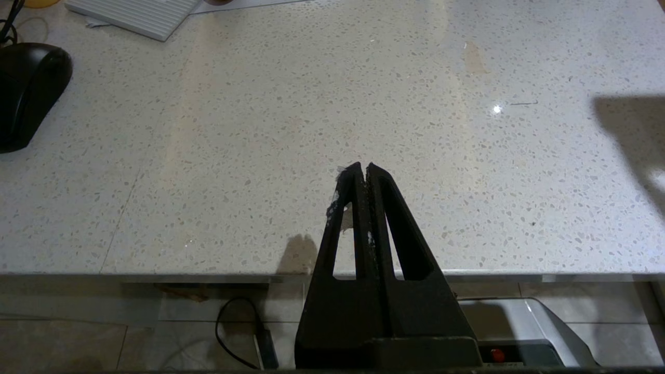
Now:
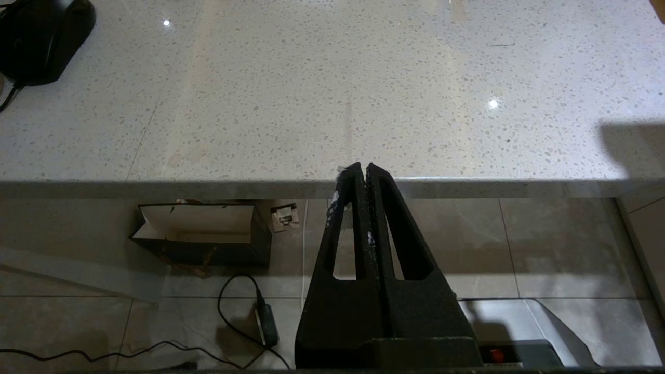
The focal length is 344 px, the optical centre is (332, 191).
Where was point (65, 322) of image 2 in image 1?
[58, 348]
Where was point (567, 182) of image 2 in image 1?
[601, 275]
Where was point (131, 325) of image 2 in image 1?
[126, 351]
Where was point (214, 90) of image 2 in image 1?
[201, 159]
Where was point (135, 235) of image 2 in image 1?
hidden
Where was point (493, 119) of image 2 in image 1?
[516, 196]
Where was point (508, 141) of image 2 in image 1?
[533, 224]
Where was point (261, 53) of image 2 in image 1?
[254, 114]
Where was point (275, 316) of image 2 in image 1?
[274, 341]
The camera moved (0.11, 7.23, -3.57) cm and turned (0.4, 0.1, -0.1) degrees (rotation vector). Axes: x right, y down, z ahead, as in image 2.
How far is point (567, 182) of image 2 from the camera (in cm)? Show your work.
Same point in image 1: (601, 275)
Lens distortion: small
With the camera's turn undone = (601, 275) rotated by (-0.4, -0.1, 0.1) degrees = (600, 278)
Disparity in y = 278 - 182 = 96 px
Pixels from centre = 278 - 191 = 87 px
Depth = (focal length * move down - pixels from centre * move ahead) / disparity = (344 * 7.23 - 87 * (-3.57)) / 96 = (2487.12 - (-310.59)) / 96 = 2797.71 / 96 = 29.1 cm
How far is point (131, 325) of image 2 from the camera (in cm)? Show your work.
Same point in image 1: (126, 351)
Lens distortion: small
With the camera's turn undone = (126, 351) rotated by (-0.4, -0.1, 0.1) degrees = (124, 354)
Disparity in y = 354 - 325 = 29 px
Pixels from centre = 354 - 191 = 163 px
Depth = (focal length * move down - pixels from centre * move ahead) / disparity = (344 * 7.23 - 163 * (-3.57)) / 29 = (2487.12 - (-581.91)) / 29 = 3069.03 / 29 = 105.8 cm
